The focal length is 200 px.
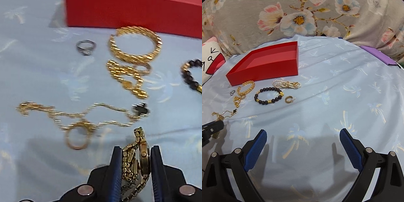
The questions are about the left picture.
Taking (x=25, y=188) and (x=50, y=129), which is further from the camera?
(x=50, y=129)

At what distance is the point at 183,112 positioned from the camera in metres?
0.166

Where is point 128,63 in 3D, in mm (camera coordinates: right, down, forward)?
(27, -37, 199)

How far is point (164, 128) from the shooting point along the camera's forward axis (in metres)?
0.158

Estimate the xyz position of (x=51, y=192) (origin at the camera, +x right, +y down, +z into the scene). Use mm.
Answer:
(-37, 64, 129)

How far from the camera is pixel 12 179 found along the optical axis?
13.4 centimetres

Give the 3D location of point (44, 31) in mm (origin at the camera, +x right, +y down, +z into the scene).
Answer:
(-72, -84, 232)

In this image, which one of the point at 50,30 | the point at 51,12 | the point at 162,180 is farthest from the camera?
the point at 51,12

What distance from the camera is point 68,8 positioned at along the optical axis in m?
0.214

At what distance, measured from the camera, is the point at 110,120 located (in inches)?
6.41

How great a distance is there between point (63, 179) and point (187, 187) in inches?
3.61

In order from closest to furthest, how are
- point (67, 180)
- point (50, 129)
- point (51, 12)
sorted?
point (67, 180) < point (50, 129) < point (51, 12)

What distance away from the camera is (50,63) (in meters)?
0.199

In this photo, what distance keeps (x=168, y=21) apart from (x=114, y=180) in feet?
0.657

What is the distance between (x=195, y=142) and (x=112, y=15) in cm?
16.4

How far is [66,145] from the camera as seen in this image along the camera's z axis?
15.0 centimetres

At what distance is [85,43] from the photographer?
217 millimetres

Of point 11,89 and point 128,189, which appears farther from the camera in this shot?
point 11,89

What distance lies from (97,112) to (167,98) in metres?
0.065

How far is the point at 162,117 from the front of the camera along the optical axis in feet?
0.536

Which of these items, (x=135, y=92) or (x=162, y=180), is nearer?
(x=162, y=180)

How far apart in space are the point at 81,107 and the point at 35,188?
0.076 meters

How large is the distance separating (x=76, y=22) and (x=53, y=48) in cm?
4.5
